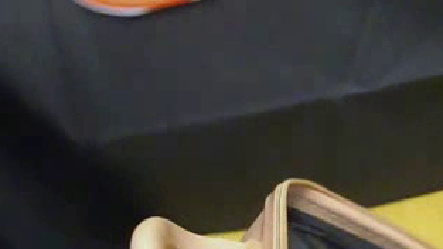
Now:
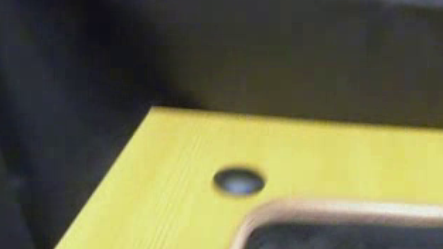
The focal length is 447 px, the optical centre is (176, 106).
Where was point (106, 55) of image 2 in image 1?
[91, 198]
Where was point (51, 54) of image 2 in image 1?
[40, 205]
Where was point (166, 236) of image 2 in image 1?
out of view
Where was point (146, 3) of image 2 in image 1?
[114, 146]
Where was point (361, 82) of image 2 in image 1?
[331, 173]
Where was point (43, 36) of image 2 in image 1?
[27, 189]
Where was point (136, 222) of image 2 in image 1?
out of view
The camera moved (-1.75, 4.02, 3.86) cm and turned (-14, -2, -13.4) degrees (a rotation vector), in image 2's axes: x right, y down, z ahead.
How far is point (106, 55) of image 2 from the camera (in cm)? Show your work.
Same point in image 1: (91, 198)
Lens distortion: too large to triangulate
Depth ≈ 53.7 cm
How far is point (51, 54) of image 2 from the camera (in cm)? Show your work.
Same point in image 1: (40, 205)
Lens distortion: too large to triangulate
Depth ≈ 54.9 cm
